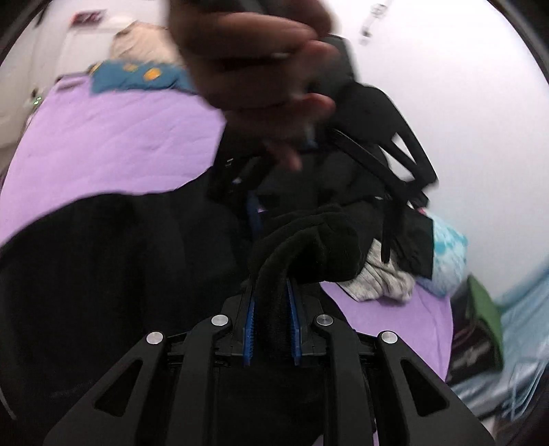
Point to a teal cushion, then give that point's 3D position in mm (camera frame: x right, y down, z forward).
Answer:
[134,77], at (-676, -753, 667)

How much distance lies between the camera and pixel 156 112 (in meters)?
0.63

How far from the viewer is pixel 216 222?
0.36 m

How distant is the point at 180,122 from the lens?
25.66 inches

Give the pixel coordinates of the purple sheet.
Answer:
(113, 134)

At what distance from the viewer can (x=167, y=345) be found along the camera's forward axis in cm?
6.9

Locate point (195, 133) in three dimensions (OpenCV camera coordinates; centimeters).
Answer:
(-26.5, -33.6, 64.4)

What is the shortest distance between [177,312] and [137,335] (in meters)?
0.07

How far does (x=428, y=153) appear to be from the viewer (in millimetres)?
833

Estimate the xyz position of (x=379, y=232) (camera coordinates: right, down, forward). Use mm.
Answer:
(282, 2, 512)

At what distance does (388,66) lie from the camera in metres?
0.77

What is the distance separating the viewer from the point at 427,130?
2.620 ft

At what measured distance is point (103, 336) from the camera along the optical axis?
0.17 metres

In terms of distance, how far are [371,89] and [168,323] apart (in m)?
0.34

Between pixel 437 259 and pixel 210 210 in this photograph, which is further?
pixel 437 259

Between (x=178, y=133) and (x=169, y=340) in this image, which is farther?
(x=178, y=133)

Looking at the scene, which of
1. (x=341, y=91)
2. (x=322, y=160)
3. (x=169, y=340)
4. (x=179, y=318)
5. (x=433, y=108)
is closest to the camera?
(x=169, y=340)

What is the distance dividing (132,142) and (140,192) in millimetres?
222

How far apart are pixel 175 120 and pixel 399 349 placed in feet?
2.77

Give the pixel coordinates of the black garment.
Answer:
(309, 240)
